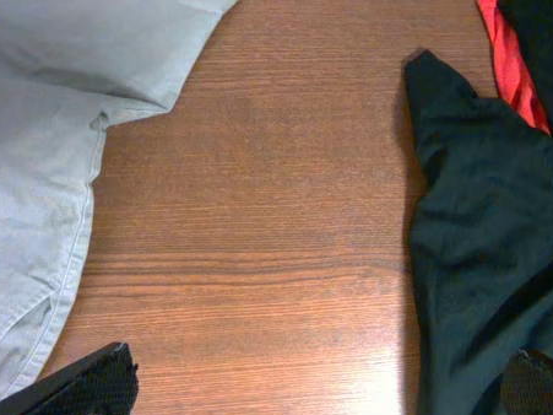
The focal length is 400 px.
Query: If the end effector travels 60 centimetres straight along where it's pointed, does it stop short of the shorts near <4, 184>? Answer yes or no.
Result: no
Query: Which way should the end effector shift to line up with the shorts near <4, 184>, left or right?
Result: I'm going with left.
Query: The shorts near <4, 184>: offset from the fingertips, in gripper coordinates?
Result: Move 26.9 centimetres left, 4.1 centimetres down and 24.3 centimetres forward.
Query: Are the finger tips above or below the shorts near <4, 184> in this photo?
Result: In the photo, the finger tips are below the shorts near <4, 184>.
